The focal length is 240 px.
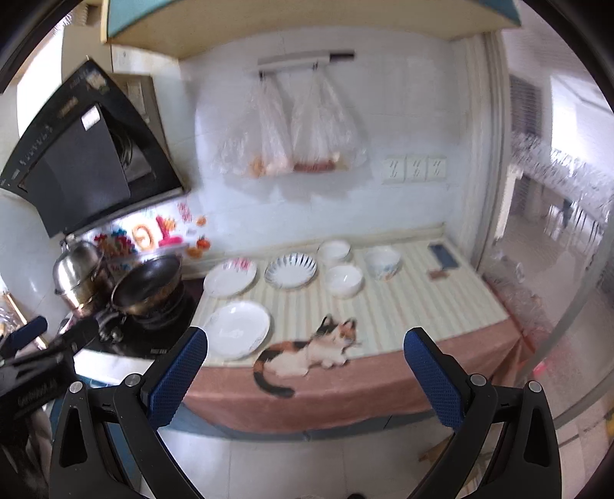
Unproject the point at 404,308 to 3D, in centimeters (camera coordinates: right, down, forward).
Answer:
(27.6, 13.4, 61.2)

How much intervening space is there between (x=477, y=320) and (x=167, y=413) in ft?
2.330

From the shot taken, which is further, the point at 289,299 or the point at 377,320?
the point at 289,299

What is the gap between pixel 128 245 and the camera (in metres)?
0.831

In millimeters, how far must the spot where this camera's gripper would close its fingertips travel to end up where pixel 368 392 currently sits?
424

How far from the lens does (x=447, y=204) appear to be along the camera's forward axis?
0.757 metres

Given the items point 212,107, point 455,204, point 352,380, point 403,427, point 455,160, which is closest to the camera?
point 352,380

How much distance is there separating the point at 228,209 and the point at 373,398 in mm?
714

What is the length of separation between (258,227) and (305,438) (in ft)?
3.069

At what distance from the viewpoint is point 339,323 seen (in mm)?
610

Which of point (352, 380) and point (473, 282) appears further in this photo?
point (473, 282)

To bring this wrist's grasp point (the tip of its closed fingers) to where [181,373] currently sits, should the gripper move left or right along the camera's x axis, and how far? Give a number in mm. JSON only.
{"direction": "left", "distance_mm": 54}

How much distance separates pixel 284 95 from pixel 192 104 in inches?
11.06

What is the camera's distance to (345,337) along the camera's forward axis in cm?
56.8

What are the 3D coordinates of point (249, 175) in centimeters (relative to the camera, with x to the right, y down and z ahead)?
(-16.0, -24.3, 62.7)

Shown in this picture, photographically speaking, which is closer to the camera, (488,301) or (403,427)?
(488,301)

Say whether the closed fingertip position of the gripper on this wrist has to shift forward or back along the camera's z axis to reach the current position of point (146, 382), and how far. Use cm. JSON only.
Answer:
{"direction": "back", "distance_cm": 6.5}

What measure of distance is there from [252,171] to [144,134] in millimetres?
336

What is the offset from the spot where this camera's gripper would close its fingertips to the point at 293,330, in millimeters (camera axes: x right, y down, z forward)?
(-34, 149, 486)

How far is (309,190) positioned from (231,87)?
41.5 centimetres

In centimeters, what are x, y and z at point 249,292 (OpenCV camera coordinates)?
(-18.6, 10.3, 76.3)

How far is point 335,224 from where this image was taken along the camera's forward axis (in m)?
0.816

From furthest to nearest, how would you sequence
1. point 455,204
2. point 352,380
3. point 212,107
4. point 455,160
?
point 455,204, point 455,160, point 212,107, point 352,380

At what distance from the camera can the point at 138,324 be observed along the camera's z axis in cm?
67.8

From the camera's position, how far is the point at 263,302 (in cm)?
71.4

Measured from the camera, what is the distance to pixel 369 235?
0.841 meters

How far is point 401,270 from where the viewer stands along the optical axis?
0.736 m
